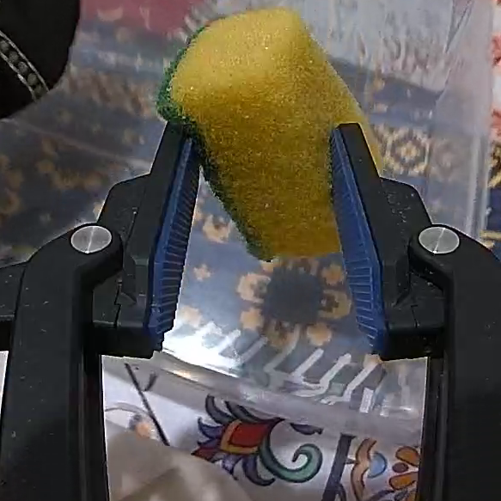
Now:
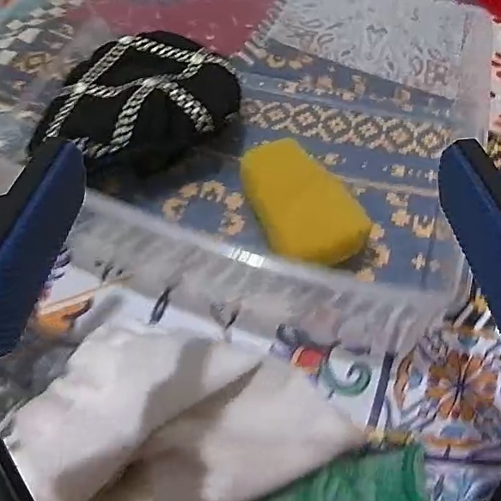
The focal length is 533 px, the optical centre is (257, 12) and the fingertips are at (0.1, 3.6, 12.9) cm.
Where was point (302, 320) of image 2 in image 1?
[238, 388]
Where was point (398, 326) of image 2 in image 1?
[358, 399]
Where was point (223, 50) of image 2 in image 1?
[159, 28]
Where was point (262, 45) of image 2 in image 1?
[204, 20]
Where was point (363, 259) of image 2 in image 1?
[318, 311]
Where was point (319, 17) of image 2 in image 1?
out of view
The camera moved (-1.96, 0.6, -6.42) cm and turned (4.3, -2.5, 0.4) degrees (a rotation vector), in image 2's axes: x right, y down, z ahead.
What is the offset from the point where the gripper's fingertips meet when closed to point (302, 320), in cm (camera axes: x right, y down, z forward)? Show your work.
Match in image 1: (238, 388)
Lens distortion: too large to triangulate
Depth by eye ≈ 19.0 cm
Right of the camera ≈ 1.9 cm
Down from the camera ≈ 12.6 cm
Offset = (right, down, depth) − fingertips = (1.9, 12.6, 19.0) − (0.1, 3.6, 12.9) = (1.8, 9.0, 6.1) cm
Between the fingers? no
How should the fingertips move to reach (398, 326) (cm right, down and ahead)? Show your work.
Match in image 1: (358, 399)
Lens distortion: too large to triangulate
Depth by eye ≈ 16.3 cm
Right of the camera ≈ 5.1 cm
Down from the camera ≈ 11.4 cm
Offset = (right, down, depth) − fingertips = (5.1, 11.4, 16.3) − (0.1, 3.6, 12.9) = (5.0, 7.8, 3.4) cm
Between the fingers? no
